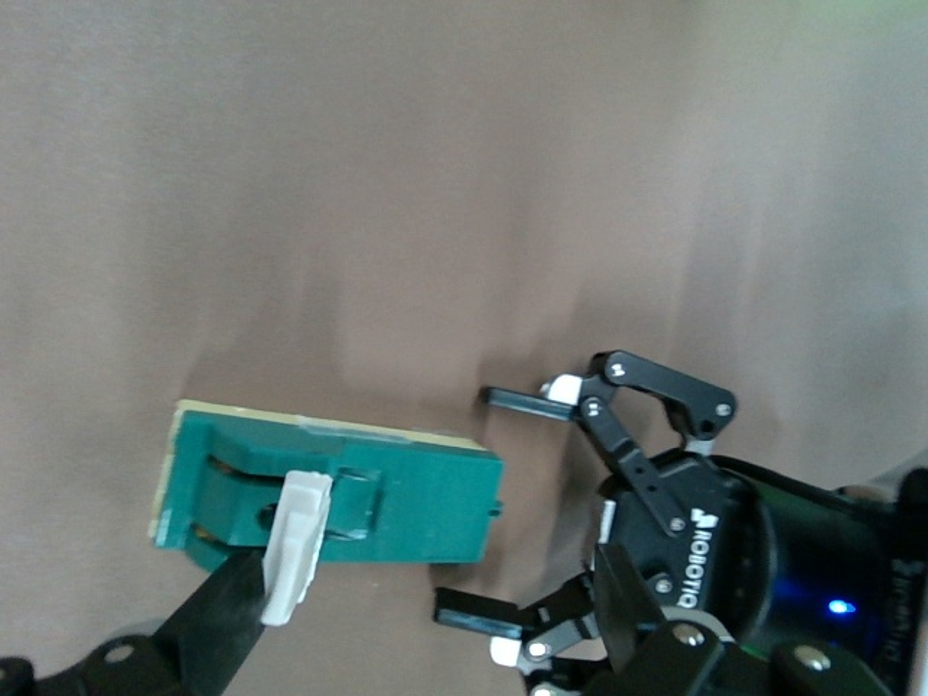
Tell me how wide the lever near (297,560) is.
1.3 cm.
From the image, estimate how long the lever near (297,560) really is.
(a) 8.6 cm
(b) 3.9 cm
b
